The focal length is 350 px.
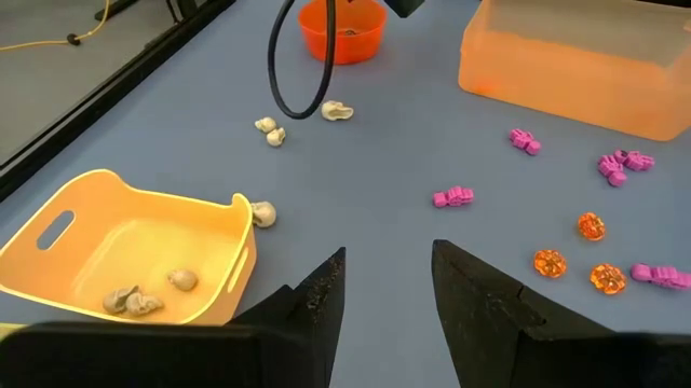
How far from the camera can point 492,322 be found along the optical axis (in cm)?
6.7

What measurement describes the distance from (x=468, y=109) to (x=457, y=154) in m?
0.078

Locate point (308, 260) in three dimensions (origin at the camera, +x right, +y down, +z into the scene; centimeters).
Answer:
(-3.3, 5.2, 28.9)

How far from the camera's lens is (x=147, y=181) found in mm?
342

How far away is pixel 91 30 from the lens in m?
2.294

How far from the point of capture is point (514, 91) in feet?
1.311

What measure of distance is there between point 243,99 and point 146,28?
8.045ft

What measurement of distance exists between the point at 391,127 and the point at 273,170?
0.451 feet

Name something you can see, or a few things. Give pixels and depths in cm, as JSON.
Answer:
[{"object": "yellow tray", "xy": [129, 253], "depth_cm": 28.9}]

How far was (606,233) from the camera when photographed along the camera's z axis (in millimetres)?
302

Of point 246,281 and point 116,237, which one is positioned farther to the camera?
point 116,237

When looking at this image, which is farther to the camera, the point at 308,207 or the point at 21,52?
the point at 21,52

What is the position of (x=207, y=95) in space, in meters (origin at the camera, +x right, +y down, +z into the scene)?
(-0.173, -0.126, 0.428)

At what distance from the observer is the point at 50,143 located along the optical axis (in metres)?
0.365

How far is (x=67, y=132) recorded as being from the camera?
380mm

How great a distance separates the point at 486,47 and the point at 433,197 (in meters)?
0.186

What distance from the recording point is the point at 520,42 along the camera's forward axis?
1.625ft

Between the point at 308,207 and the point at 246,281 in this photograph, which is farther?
the point at 308,207
